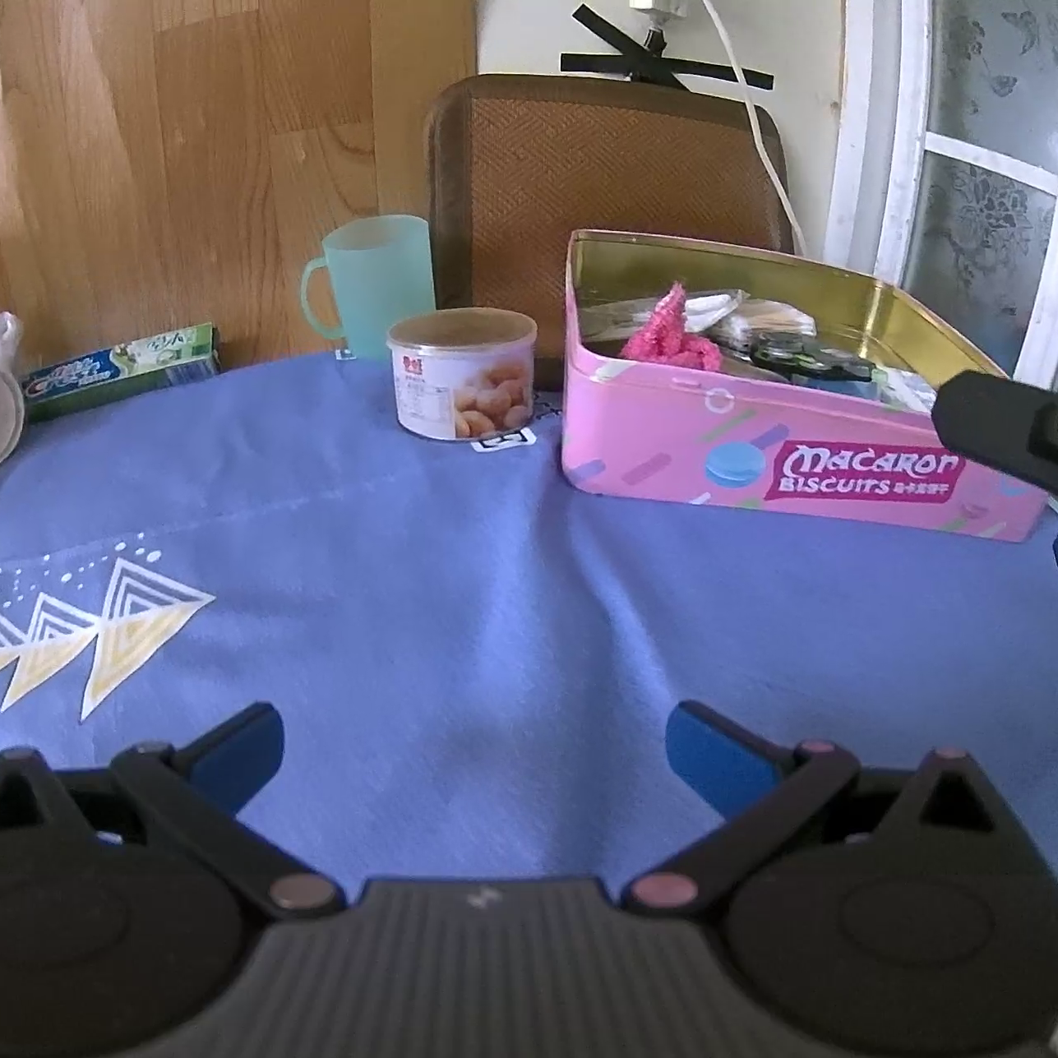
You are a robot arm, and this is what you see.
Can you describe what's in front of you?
A table with a blue cloth holds a pink macaron biscuit tin full of odds and ends, a round snack tub, a mint-green mug and a toothpaste box, with a brown chair behind it.
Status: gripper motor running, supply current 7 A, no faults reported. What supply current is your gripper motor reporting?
The supply current is 7 A.
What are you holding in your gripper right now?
Nothing, it's empty
Could you tell me whether the snack can at pixel column 462, row 372 would fit into a gap 7 in wide?
Yes.
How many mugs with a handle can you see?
Just one
